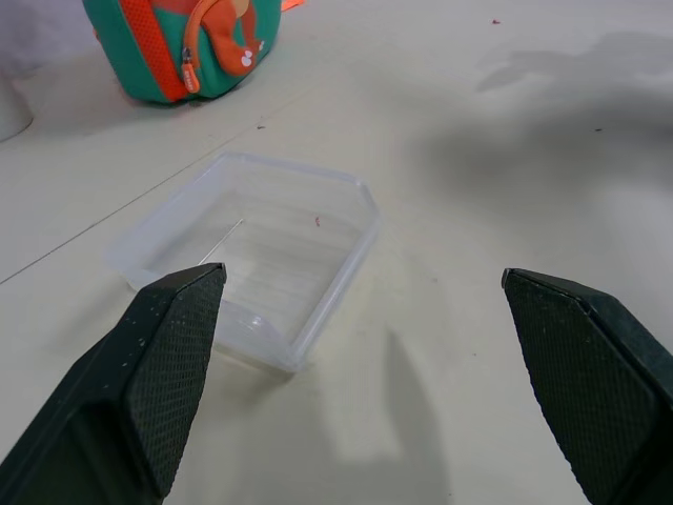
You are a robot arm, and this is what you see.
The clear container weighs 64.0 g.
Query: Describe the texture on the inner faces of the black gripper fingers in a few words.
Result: a fine grid of small bumps
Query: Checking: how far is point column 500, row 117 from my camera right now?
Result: 32.7 cm.
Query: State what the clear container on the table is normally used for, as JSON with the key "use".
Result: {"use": "holding or storing small items"}
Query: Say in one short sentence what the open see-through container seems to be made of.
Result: It seems to be made of clear plastic.
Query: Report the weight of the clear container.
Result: 64.0 g
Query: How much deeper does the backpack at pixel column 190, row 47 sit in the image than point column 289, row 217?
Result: 10.8 cm.
